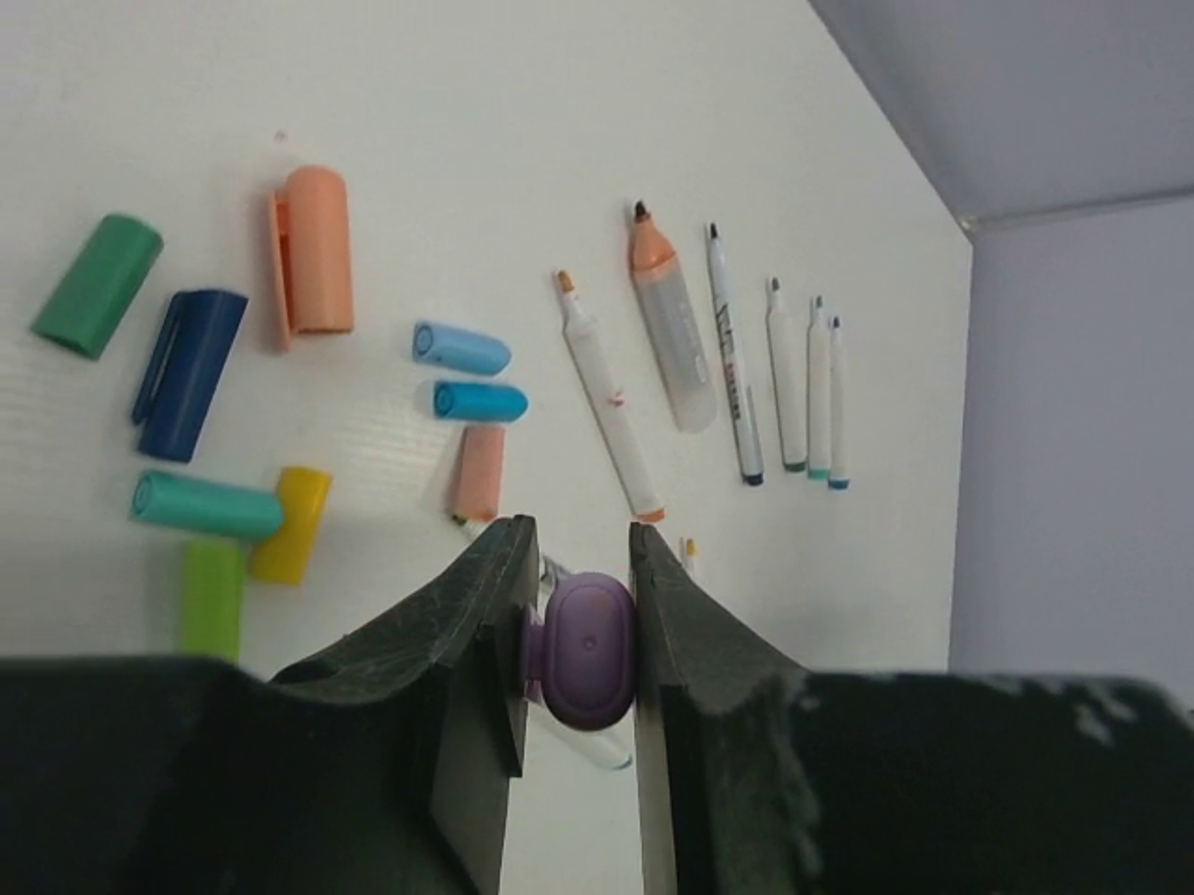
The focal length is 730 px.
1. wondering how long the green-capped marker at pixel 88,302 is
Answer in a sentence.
The longest measurement of the green-capped marker at pixel 88,302 is around 30 mm.
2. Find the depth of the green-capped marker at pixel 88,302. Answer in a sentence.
From where the picture was taken, the green-capped marker at pixel 88,302 is about 148 mm away.
